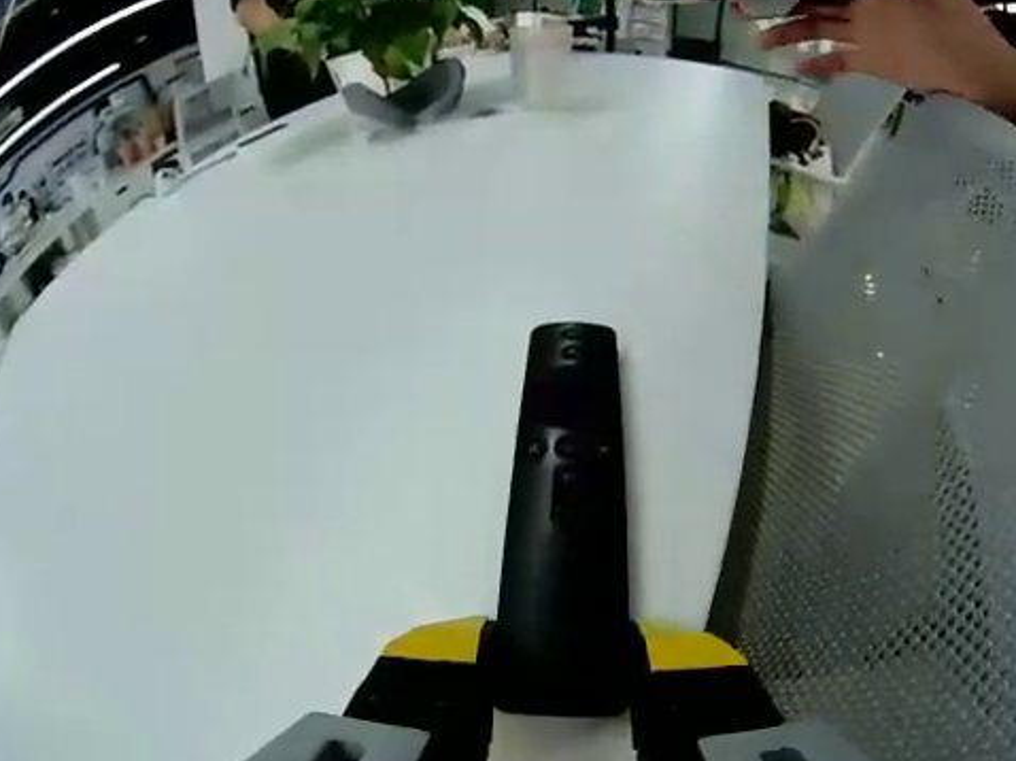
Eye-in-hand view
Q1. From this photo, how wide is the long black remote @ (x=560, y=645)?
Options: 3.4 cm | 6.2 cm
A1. 3.4 cm

